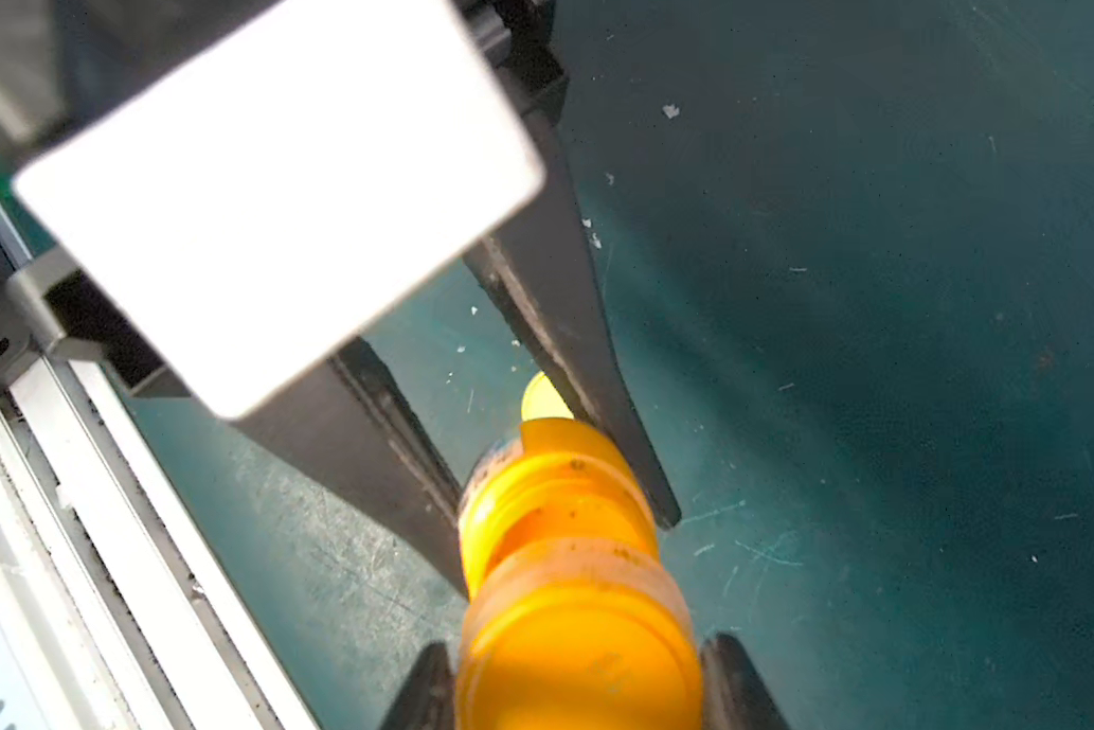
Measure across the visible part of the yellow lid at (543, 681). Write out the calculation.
Physical span: about 3.0 cm
Edges: (456, 681), (701, 681)
Apparent span = 701 - 456 = 245 px
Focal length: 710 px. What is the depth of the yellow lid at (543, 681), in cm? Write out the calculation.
Distance from the camera = focal length * physical span / apparent span = 710 * 3.0 / 245 = 8.7 cm
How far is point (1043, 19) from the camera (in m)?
0.29
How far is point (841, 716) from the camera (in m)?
0.25
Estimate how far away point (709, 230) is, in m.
0.30
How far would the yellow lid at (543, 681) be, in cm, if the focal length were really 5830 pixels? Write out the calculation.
Distance from the camera = focal length * physical span / apparent span = 5830 * 3.0 / 245 = 71.4 cm
